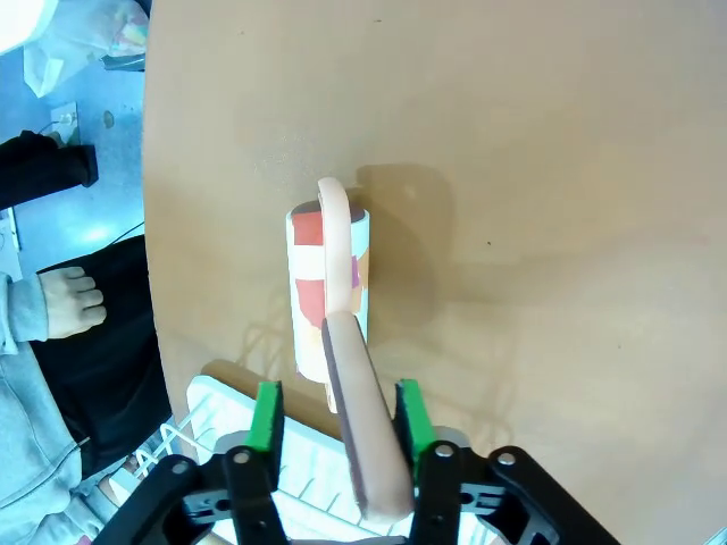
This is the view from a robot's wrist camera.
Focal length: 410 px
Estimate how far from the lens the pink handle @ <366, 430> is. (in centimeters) It's roughly 11.7 centimeters from the lens.
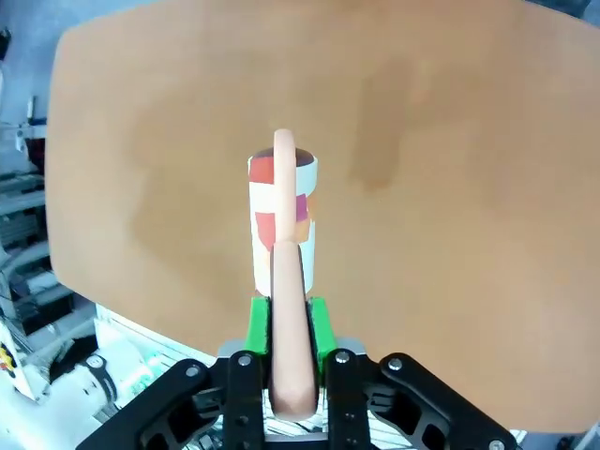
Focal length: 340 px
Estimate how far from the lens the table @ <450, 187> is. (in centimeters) It's roughly 35.7 centimeters from the lens.
